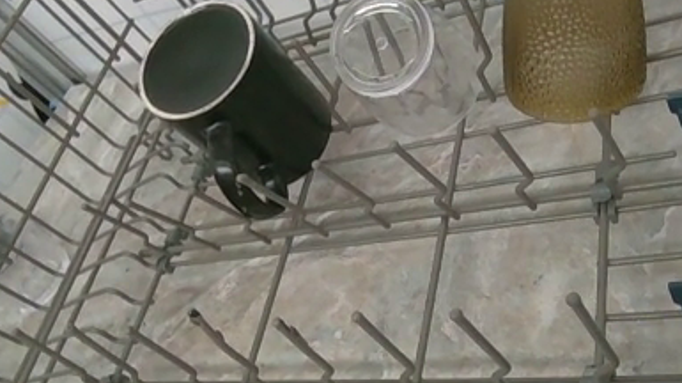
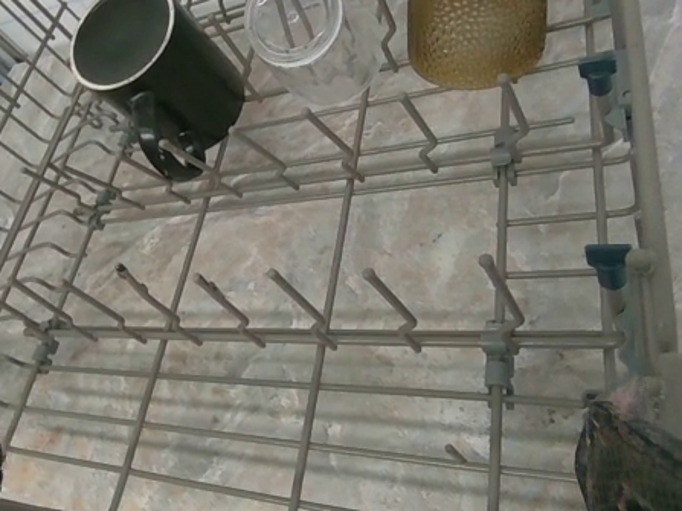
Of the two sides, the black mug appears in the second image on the left.
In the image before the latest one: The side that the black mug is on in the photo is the left.
